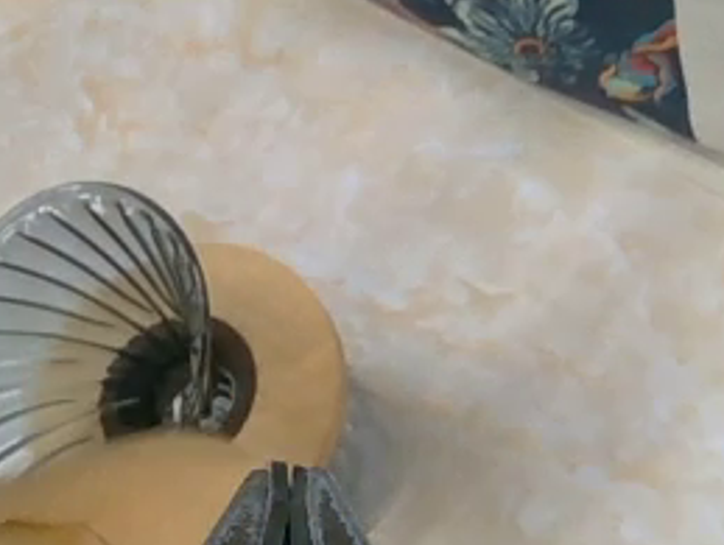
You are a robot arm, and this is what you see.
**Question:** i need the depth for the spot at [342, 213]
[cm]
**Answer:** 53.1

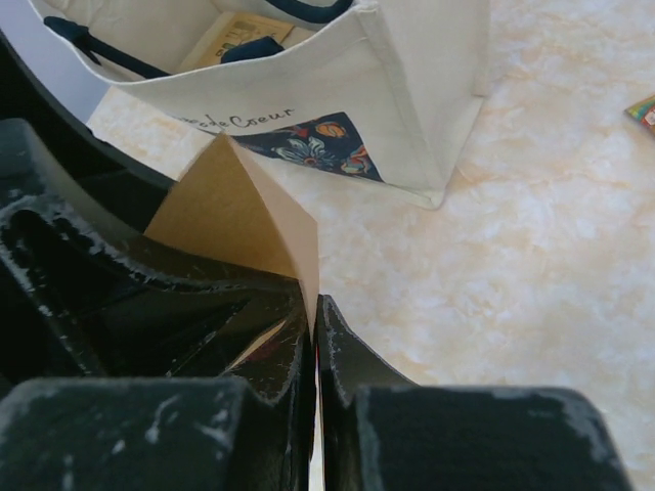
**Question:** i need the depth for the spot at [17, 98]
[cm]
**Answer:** 10.2

